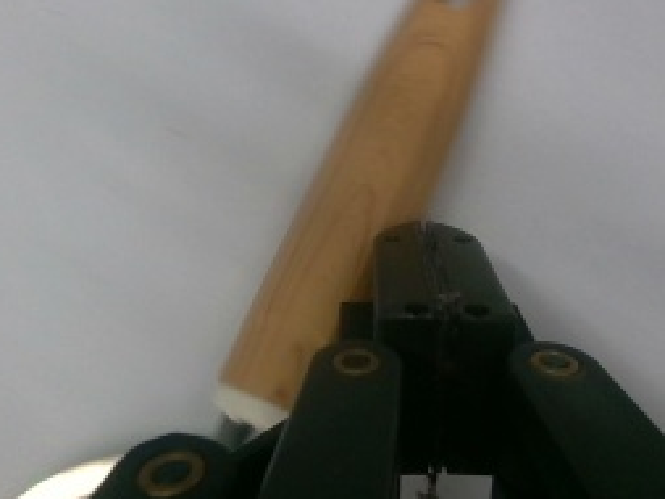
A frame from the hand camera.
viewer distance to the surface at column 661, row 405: 11 centimetres.
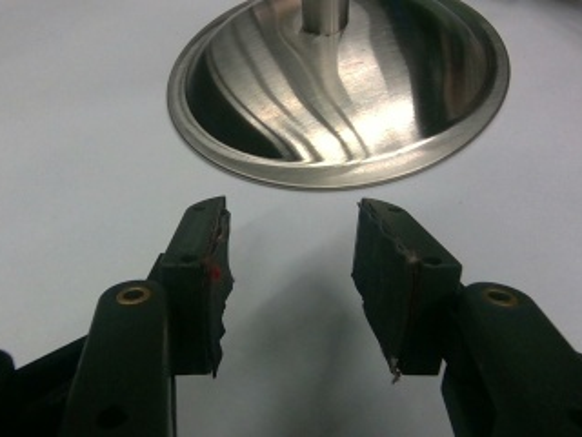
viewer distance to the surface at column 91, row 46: 21 centimetres.
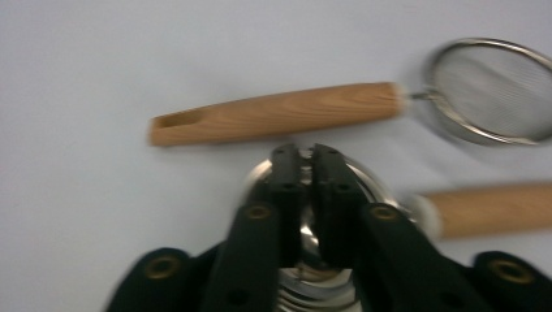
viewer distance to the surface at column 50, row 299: 11 centimetres.
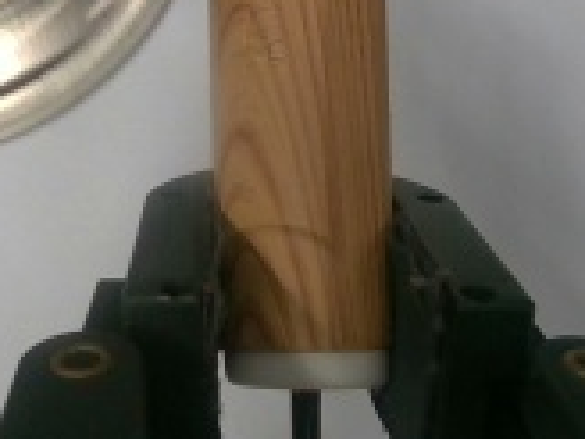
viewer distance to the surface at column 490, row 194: 19 centimetres.
